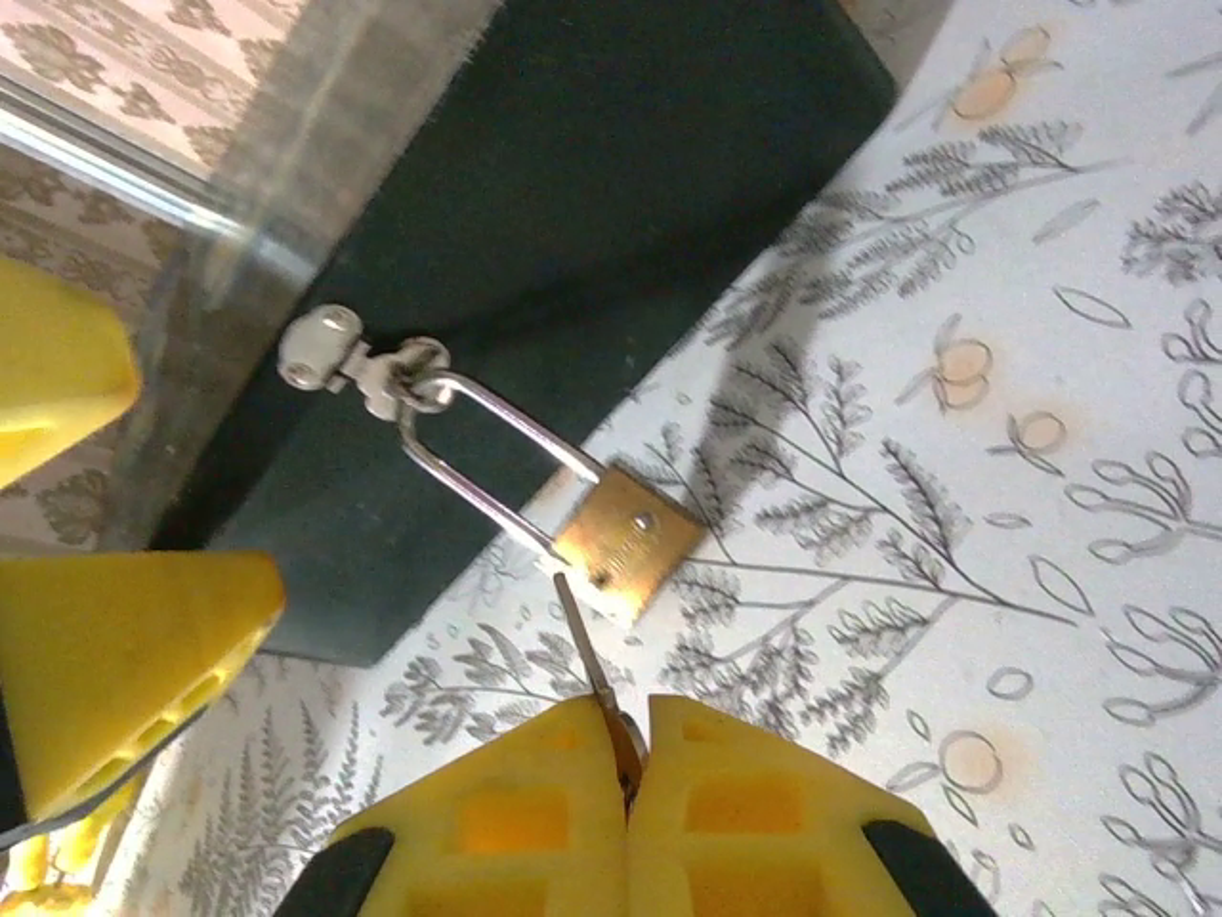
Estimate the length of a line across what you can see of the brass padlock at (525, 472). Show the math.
Real size ≈ 7.2 cm
Edges: (403, 381), (665, 577)
Size in pixels = √((665 - 403)² + (577 - 381)²) = 327 px
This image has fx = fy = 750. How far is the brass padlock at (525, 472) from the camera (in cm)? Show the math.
Depth = focal length × real size / size in pixels = 750 × 7.2 / 327 = 16.5 cm
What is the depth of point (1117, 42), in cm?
13.6
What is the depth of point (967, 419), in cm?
13.4
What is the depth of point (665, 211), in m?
0.17
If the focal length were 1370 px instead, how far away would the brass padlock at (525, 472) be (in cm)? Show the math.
Depth = focal length × real size / size in pixels = 1370 × 7.2 / 327 = 30.2 cm
